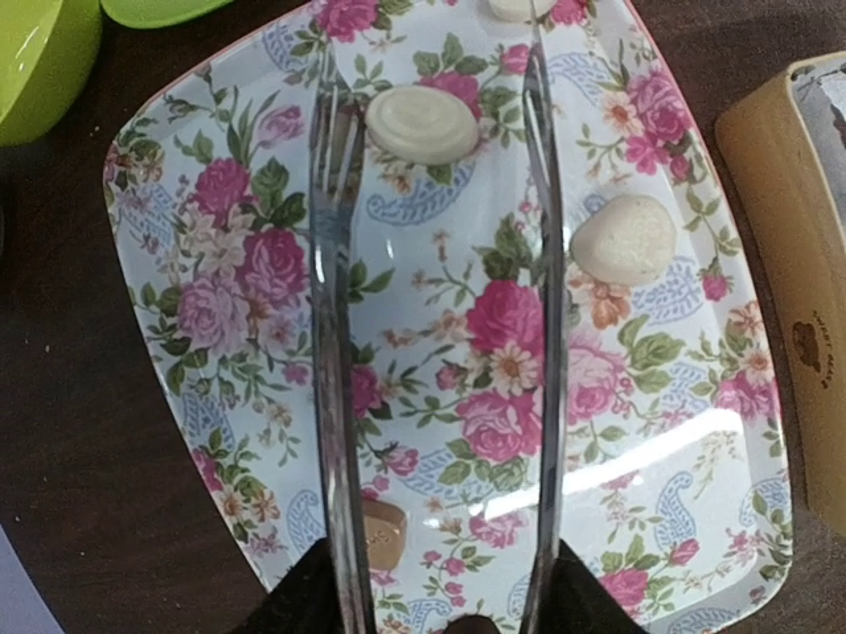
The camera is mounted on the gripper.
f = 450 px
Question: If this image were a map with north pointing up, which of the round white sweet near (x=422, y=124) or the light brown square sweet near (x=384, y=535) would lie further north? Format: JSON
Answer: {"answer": "the round white sweet"}

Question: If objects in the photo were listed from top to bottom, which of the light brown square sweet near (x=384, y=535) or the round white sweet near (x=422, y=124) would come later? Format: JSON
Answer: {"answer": "the light brown square sweet"}

